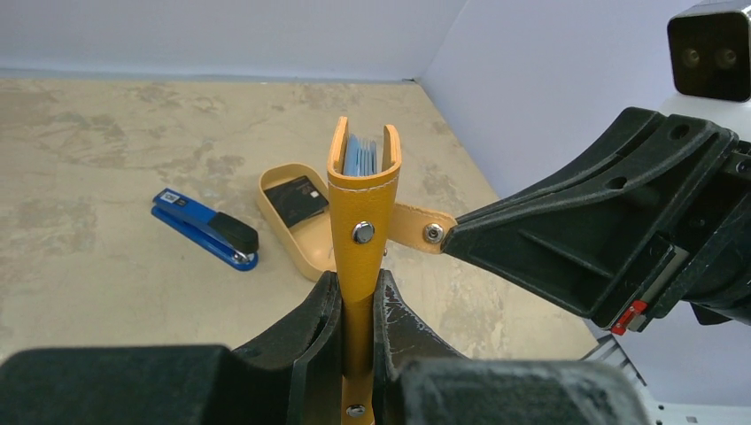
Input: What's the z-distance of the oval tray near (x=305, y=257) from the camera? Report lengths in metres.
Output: 0.511 metres
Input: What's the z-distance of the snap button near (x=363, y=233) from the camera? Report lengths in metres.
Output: 0.104 metres
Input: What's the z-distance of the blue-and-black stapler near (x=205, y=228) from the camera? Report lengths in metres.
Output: 0.474 metres
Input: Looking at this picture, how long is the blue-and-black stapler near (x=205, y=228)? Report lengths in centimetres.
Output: 14.8 centimetres
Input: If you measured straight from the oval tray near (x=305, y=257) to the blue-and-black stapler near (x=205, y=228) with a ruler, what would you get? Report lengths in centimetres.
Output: 12.9 centimetres
